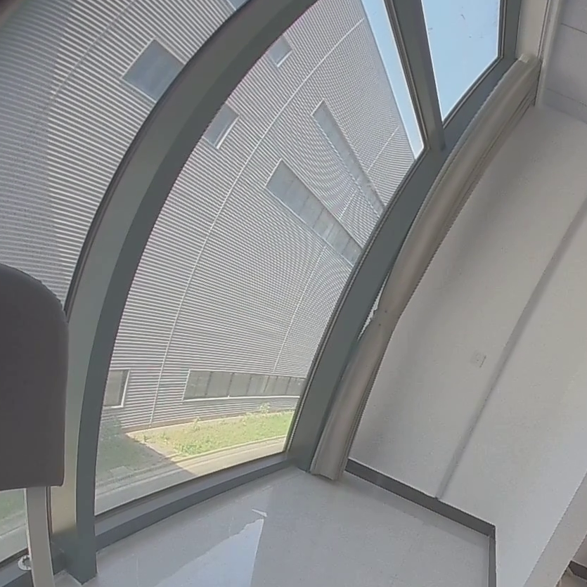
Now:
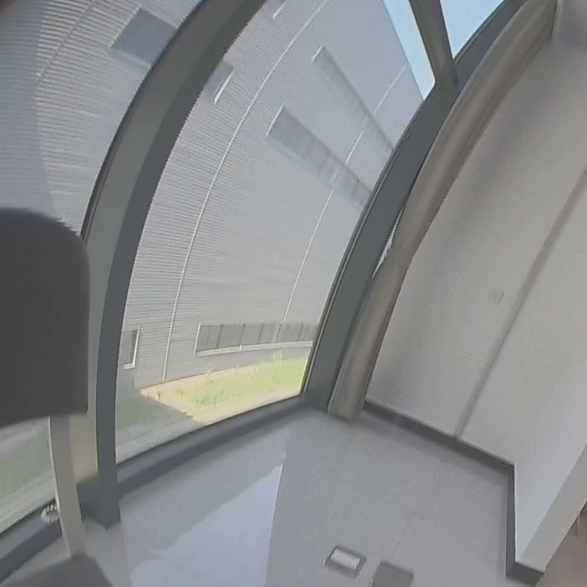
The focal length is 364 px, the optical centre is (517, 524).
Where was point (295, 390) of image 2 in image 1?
[279, 446]
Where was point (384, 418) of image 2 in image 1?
[366, 478]
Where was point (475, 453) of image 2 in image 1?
[457, 515]
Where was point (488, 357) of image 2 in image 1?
[470, 419]
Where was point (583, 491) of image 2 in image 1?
[566, 552]
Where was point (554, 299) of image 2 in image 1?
[535, 363]
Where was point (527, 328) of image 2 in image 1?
[509, 391]
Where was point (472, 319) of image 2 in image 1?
[455, 382]
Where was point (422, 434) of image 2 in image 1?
[404, 494]
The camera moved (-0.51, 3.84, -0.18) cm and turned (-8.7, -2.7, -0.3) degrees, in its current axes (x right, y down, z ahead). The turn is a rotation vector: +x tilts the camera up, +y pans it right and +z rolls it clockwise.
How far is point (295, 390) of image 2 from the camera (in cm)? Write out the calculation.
Match in image 1: (279, 446)
Lens distortion: too large to triangulate
Depth by eye: about 185.6 cm
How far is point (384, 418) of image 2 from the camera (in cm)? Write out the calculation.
Match in image 1: (366, 478)
Lens distortion: too large to triangulate
Depth by eye: about 235.5 cm
